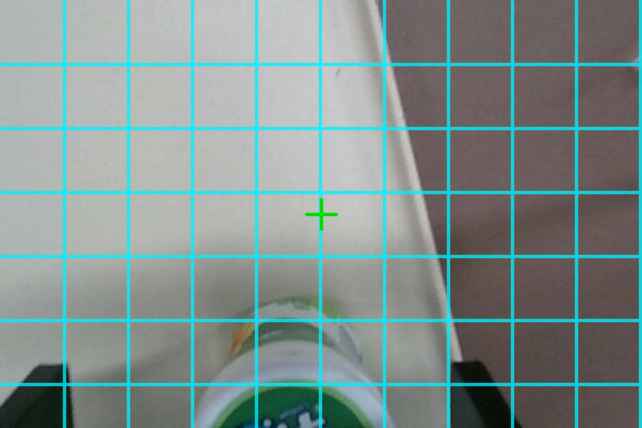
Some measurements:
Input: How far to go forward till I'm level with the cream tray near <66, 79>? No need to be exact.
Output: 10 cm along the approach axis.
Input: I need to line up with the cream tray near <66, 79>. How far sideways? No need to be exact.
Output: Just about 8 cm to the left.
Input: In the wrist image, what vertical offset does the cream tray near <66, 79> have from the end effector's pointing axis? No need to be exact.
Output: Jog 7 cm up.
